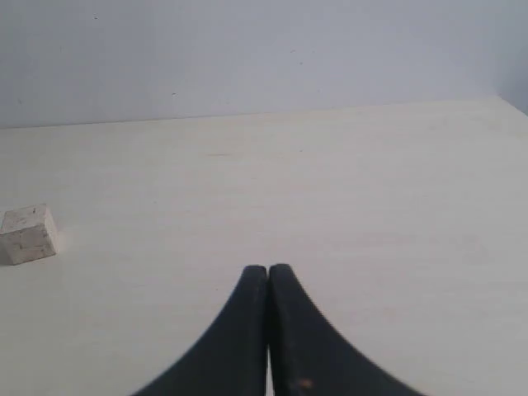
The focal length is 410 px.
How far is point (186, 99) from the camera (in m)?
0.677
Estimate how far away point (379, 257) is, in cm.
38.3
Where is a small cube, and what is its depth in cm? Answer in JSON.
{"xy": [28, 234], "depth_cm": 38.8}
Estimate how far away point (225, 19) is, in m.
0.610
